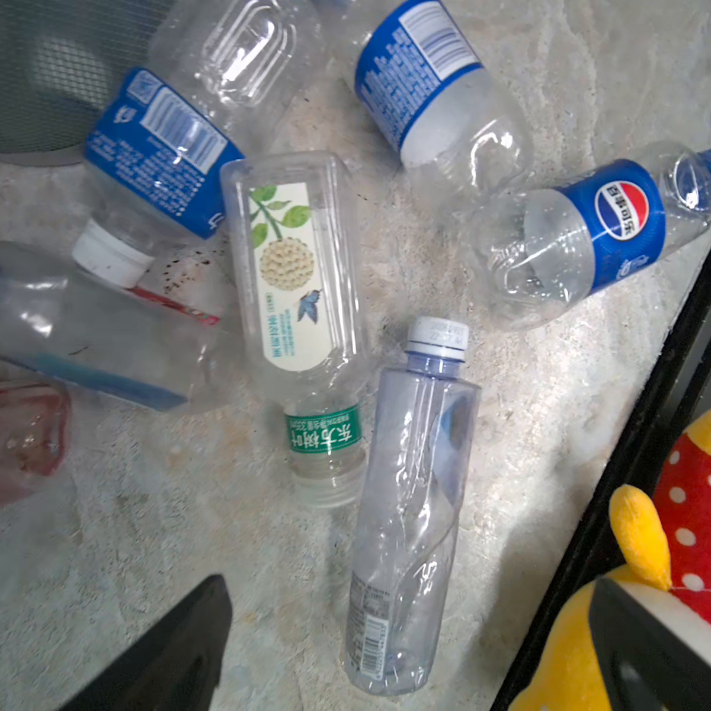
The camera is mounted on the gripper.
Q1. Viewed in portrait after an anticlockwise quarter-turn, does the Pepsi bottle @ <553, 243> lie toward the top or bottom?
A. top B. bottom
A1. A. top

Q2. If I push the Pepsi bottle @ <553, 243> from its right side, will it move toward the centre or away from the centre of the photo?
A. toward the centre B. away from the centre
A2. A. toward the centre

